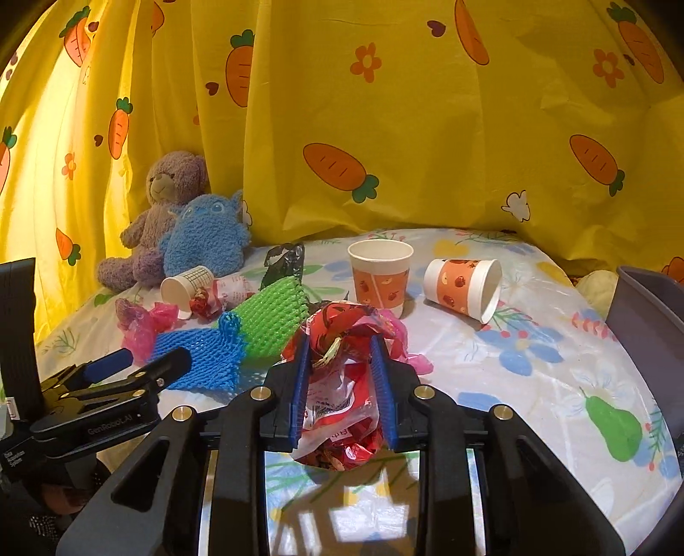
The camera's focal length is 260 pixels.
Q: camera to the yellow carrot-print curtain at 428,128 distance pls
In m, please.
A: That's 0.355 meters.
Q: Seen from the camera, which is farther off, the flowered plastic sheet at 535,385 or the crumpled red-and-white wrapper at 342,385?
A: The flowered plastic sheet lies farther out.
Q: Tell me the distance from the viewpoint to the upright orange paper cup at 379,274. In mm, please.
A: The camera is 258 millimeters from the upright orange paper cup at 379,274.
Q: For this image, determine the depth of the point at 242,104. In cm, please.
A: It's 42.5 centimeters away.
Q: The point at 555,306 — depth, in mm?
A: 253 millimeters from the camera.
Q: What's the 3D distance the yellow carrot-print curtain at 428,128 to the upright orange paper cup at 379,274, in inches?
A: The distance is about 10.8 inches.
